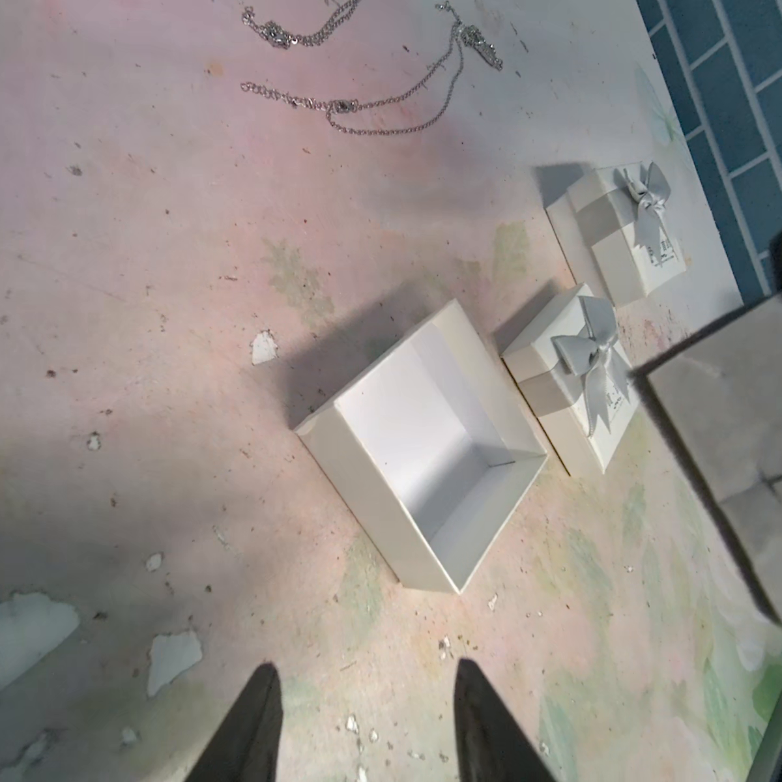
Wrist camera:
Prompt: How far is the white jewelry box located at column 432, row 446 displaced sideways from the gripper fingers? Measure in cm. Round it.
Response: 3 cm to the right

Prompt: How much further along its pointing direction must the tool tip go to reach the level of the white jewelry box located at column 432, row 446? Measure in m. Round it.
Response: about 0.10 m

